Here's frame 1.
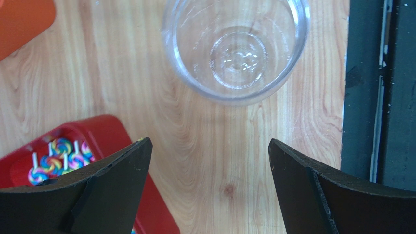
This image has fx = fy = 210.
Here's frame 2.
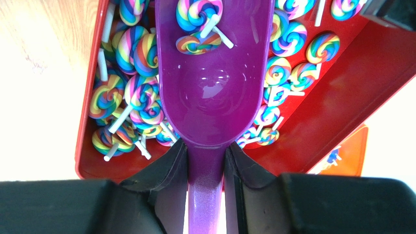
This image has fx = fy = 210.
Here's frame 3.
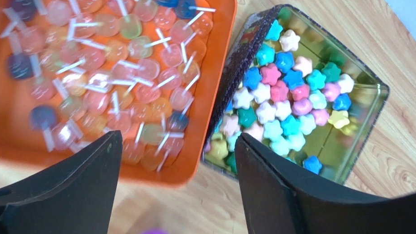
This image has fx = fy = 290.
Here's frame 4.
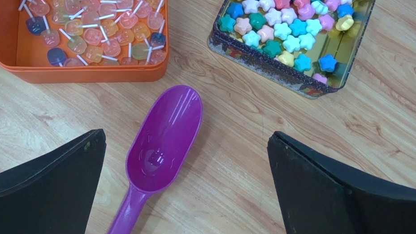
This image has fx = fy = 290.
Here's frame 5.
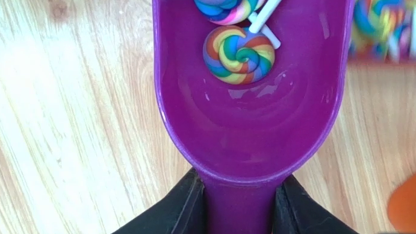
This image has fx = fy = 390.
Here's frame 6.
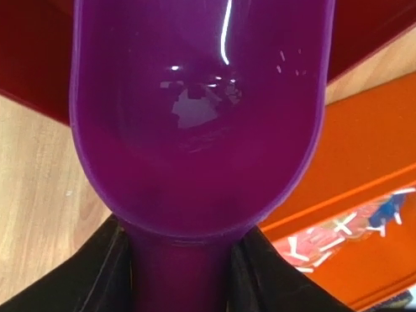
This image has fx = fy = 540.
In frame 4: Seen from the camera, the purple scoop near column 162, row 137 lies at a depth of 0.326 m.
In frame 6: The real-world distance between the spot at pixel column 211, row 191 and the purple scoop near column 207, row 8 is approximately 0.036 m.
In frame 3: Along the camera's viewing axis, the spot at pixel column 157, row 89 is 0.282 m out.
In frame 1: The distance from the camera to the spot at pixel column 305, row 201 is 0.093 m.
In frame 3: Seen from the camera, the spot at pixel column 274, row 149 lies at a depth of 0.339 m.
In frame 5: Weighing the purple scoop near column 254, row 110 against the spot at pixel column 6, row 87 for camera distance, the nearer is the purple scoop near column 254, row 110.
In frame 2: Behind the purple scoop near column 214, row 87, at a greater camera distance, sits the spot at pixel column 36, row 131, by 0.058 m.
